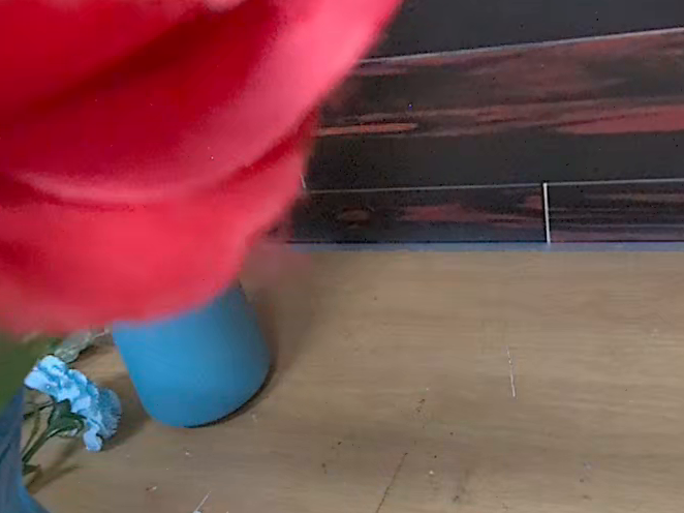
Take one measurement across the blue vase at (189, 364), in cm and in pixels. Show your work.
Physical span ≈ 9.5 cm
Opposite edges: (133, 384), (264, 338)
Span in the image = √((264 − 133)² + (384 − 338)²) = 139 px
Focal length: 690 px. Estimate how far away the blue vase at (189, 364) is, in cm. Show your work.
Depth = focal length × physical span ÷ span in the image = 690 × 9.5 ÷ 139 = 47.2 cm
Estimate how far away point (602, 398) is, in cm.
44.6
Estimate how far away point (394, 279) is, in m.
0.59
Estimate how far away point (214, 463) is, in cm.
46.6
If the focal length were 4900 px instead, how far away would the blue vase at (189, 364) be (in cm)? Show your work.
Depth = focal length × physical span ÷ span in the image = 4900 × 9.5 ÷ 139 = 334.9 cm
